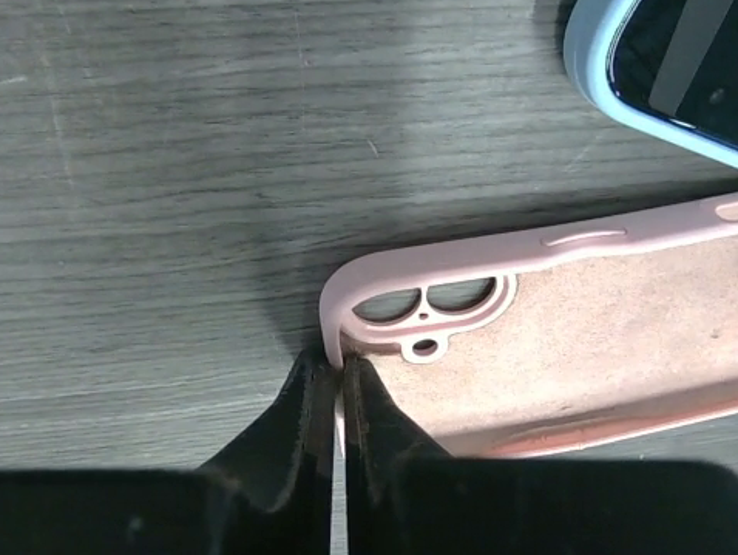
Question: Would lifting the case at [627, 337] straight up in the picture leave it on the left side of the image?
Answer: no

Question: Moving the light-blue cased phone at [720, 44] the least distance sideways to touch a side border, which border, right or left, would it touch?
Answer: right

